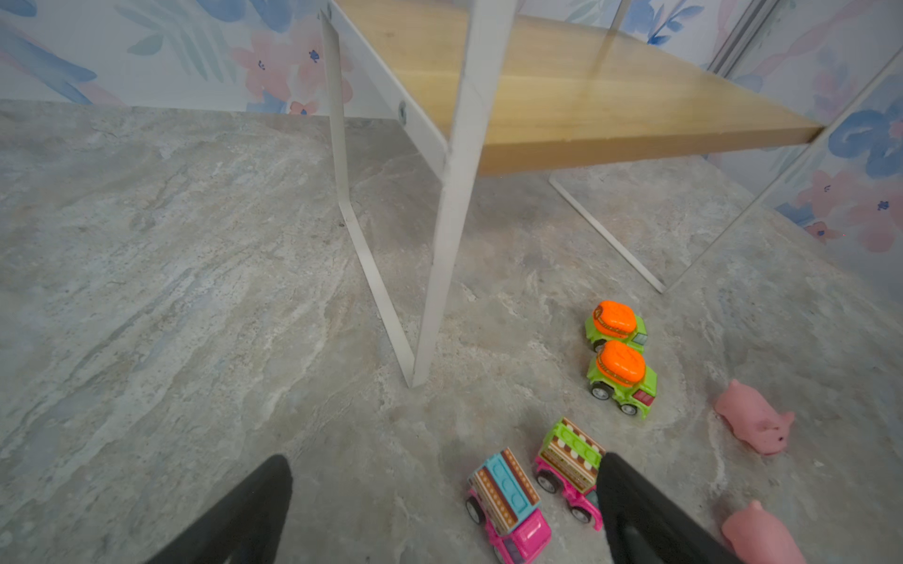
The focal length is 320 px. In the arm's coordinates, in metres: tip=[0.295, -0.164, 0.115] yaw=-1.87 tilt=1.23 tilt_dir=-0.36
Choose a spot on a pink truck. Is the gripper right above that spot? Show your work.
Pink truck: pixel (569, 457)
Spot straight below the gripper: (408, 532)
Gap right in the picture ≈ 0.085 m
Gap up in the picture ≈ 0.028 m
Picture right, in the arm's axes = (cos(yaw), sin(yaw)) = (cos(-1.87), sin(-1.87)) = (-0.295, -0.956)
Picture up, in the arm's axes = (-sin(yaw), cos(yaw)) = (0.956, -0.295)
Move = gap right · picture right + gap up · picture up = 0.085 · (-0.295, -0.956) + 0.028 · (0.956, -0.295) = (0.002, -0.090) m
Goal = tip + move = (0.295, -0.164) + (0.002, -0.090) = (0.297, -0.254) m
Distance to move = √(0.002² + (-0.090)²) = 0.090 m
Lined up (within 0.02 m)? 0.090 ≥ 0.02, so no
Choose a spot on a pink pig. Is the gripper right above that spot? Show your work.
Pink pig: pixel (760, 427)
Spot straight below the gripper: (408, 532)
Gap right in the picture ≈ 0.250 m
Gap up in the picture ≈ 0.057 m
Picture right, in the arm's axes = (cos(yaw), sin(yaw)) = (cos(-1.87), sin(-1.87)) = (-0.295, -0.956)
Picture up, in the arm's axes = (-sin(yaw), cos(yaw)) = (0.956, -0.295)
Move = gap right · picture right + gap up · picture up = 0.250 · (-0.295, -0.956) + 0.057 · (0.956, -0.295) = (-0.019, -0.256) m
Goal = tip + move = (0.295, -0.164) + (-0.019, -0.256) = (0.276, -0.420) m
Distance to move = √((-0.019)² + (-0.256)²) = 0.257 m
Lined up (within 0.02 m)? 0.257 ≥ 0.02, so no
